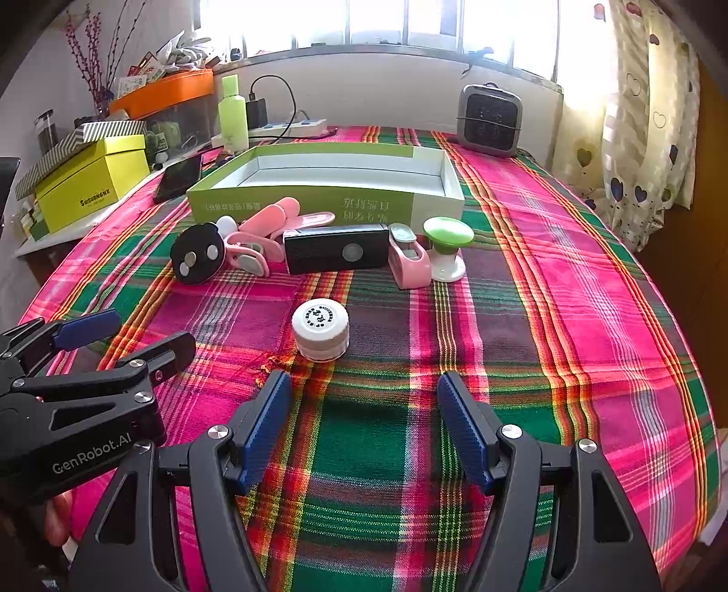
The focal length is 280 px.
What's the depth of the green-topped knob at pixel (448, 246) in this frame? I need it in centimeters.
15.6 cm
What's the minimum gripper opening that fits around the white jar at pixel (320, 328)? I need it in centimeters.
2.6 cm
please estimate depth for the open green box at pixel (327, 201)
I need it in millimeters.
200 mm
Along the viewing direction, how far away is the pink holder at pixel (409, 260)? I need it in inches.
6.2 in
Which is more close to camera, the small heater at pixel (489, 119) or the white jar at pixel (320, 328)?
the white jar
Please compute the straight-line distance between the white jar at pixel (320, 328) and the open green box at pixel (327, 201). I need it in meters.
0.116 m
